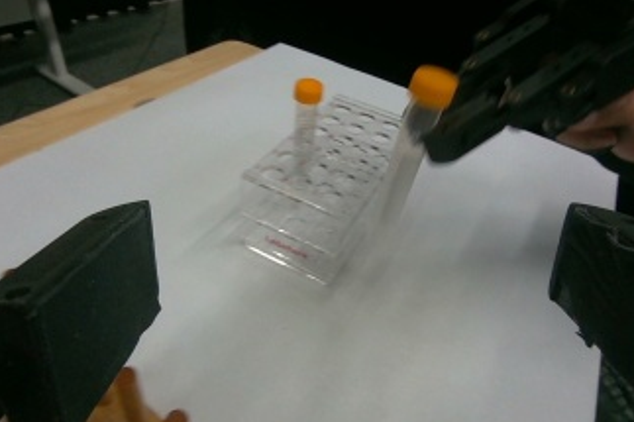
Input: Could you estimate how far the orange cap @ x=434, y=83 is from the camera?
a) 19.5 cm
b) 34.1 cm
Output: a
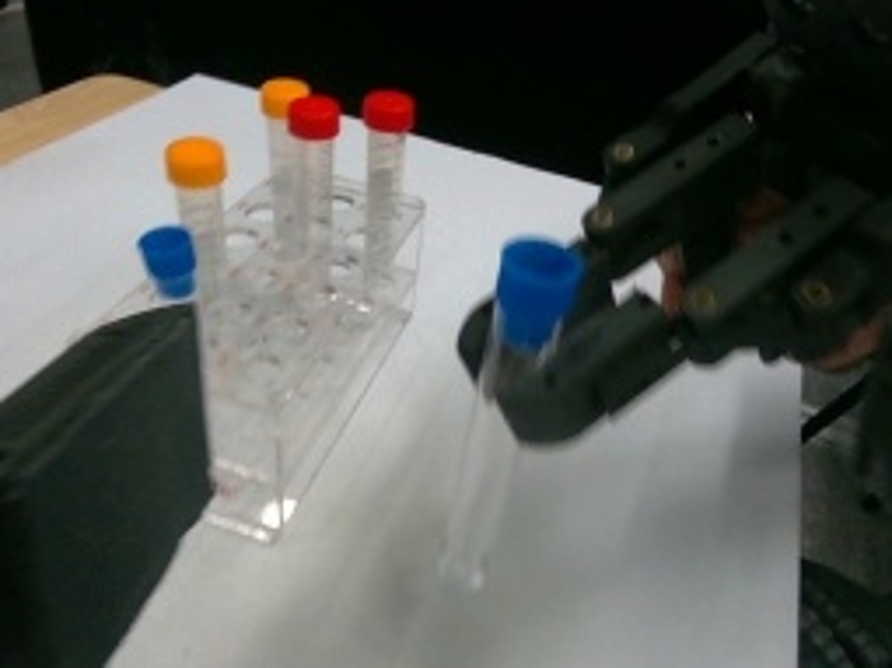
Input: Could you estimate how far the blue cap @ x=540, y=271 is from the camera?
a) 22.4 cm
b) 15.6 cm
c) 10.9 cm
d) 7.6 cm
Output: b
